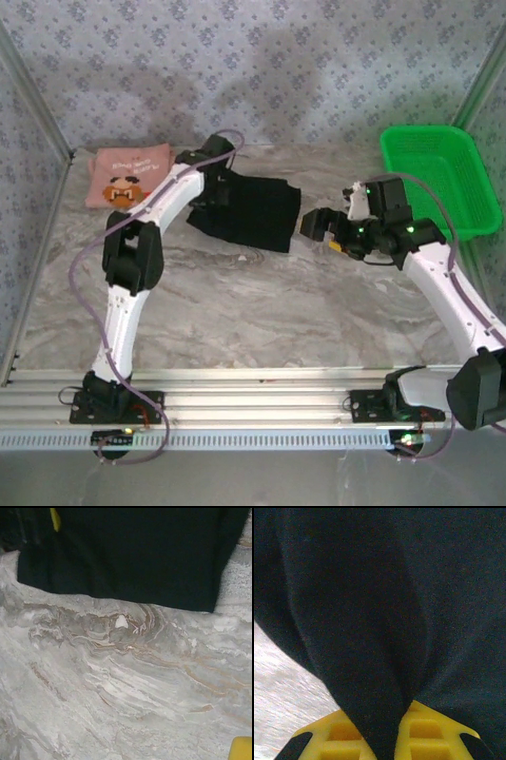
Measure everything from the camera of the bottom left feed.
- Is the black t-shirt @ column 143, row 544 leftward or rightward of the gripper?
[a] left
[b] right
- [b] right
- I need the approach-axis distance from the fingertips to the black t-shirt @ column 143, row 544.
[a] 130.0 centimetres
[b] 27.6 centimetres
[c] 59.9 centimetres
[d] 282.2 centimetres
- [b] 27.6 centimetres
